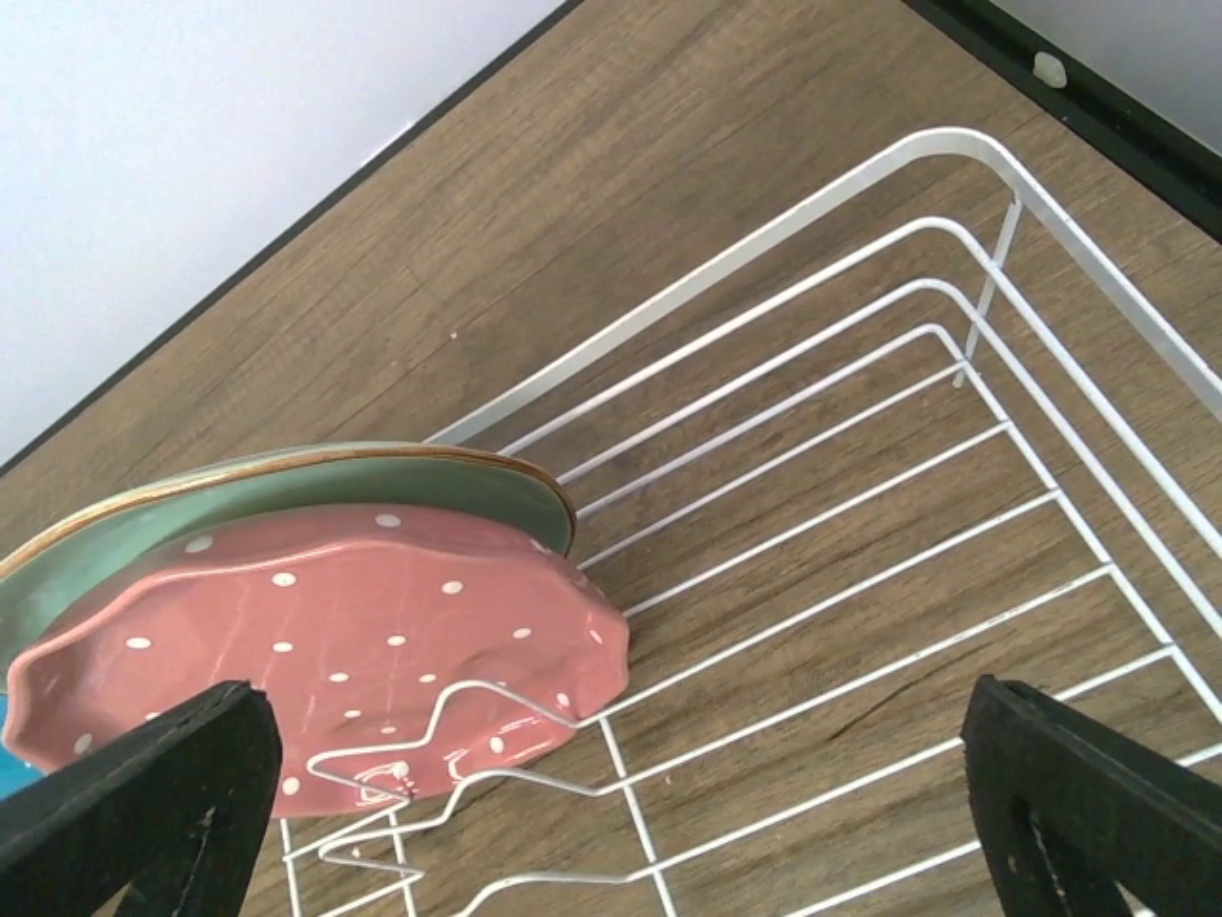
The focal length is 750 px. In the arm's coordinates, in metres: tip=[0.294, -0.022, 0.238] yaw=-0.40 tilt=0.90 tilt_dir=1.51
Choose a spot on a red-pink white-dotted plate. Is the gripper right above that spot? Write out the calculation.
Red-pink white-dotted plate: at (354, 610)
Spot straight below the gripper: (844, 756)
Offset right in the image ≈ -0.124 m
Offset up in the image ≈ 0.040 m
Image right, in the arm's axes = (cos(yaw), sin(yaw)) = (cos(-0.40), sin(-0.40)) = (0.921, -0.389)
Image up, in the arm's axes = (-sin(yaw), cos(yaw)) = (0.389, 0.921)
Move = offset right × image right + offset up × image up = -0.124 × (0.921, -0.389) + 0.040 × (0.389, 0.921) = (-0.099, 0.085) m
New position = tip + move = (0.294, -0.022) + (-0.099, 0.085) = (0.195, 0.063) m
Length of the move = √((-0.099)² + 0.085²) = 0.130 m
Lined up (within 0.02 m)? 0.130 ≥ 0.02, so no
